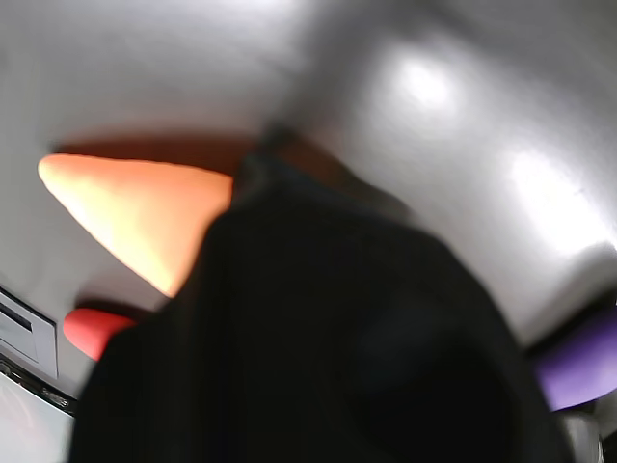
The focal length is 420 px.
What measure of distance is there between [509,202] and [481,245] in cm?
2.1

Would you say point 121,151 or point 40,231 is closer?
point 121,151

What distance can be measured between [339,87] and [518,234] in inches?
3.25

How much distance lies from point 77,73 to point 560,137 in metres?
0.155

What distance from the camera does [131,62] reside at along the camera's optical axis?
0.108 metres

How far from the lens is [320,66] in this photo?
10.4 cm

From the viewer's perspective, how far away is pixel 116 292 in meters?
0.198

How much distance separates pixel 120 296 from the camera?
20.0cm

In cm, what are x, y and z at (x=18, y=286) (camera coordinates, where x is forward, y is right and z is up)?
(22.3, -18.8, -3.5)

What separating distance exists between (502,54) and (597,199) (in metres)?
0.067

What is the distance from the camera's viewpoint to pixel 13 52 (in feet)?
0.346

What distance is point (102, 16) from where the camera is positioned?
0.097 metres

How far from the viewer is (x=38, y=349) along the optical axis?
0.294 meters

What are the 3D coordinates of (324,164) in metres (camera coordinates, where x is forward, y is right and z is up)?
(0.126, 0.008, 0.021)

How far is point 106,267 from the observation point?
0.602 feet

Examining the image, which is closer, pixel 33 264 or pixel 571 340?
pixel 571 340

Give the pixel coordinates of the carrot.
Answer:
(134, 212)
